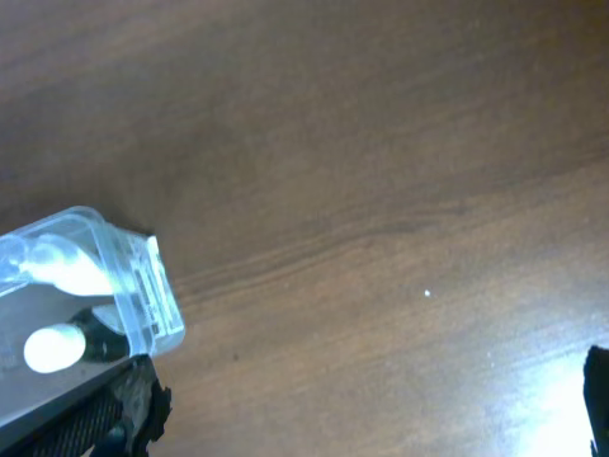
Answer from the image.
For the fingers to line up with the white cap, the hand should shift 8.2 in left.
Looking down the gripper's axis, the fingertips are behind the white cap by 6.0 in.
The axial distance from the jaws to the container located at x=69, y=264 is 7.7 in.
The horizontal offset in the image from the tool tip to the container is 8.5 in left.
